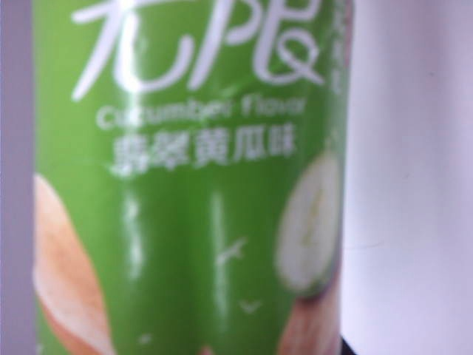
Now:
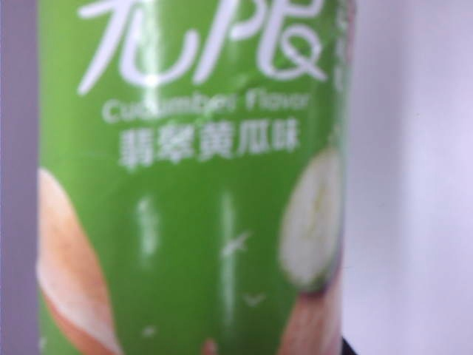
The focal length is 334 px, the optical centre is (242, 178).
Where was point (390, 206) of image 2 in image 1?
[401, 200]
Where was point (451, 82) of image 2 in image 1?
[442, 64]
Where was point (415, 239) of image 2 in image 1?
[431, 230]
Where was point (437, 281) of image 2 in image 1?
[460, 270]
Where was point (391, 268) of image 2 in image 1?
[411, 262]
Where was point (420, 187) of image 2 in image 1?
[427, 177]
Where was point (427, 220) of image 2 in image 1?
[440, 209]
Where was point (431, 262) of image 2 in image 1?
[451, 252]
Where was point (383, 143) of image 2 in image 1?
[383, 138]
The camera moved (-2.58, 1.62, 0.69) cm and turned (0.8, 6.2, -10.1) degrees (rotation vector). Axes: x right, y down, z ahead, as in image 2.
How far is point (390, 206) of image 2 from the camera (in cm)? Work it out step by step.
In image 1: (401, 200)
Lens distortion: small
Without the rotation = (401, 200) rotated by (-0.8, -6.2, 10.1) degrees = (353, 227)
Parallax in x = 353 - 390 = -37 px
Pixels from centre = 353 - 242 = 111 px
Depth = (focal length * move right - pixels from centre * move ahead) / parallax = (334 * (-2.58) - 111 * 0.69) / (-37) = (-861.72 - 76.59) / (-37) = -938.31 / (-37) = 25.4 cm
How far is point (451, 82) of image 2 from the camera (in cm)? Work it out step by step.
In image 1: (442, 64)
Lens distortion: small
Without the rotation = (442, 64) rotated by (-0.8, -6.2, 10.1) degrees = (410, 107)
Parallax in x = 410 - 451 = -41 px
Pixels from centre = 410 - 242 = 168 px
Depth = (focal length * move right - pixels from centre * move ahead) / parallax = (334 * (-2.58) - 168 * 0.69) / (-41) = (-861.72 - 115.92) / (-41) = -977.64 / (-41) = 23.8 cm
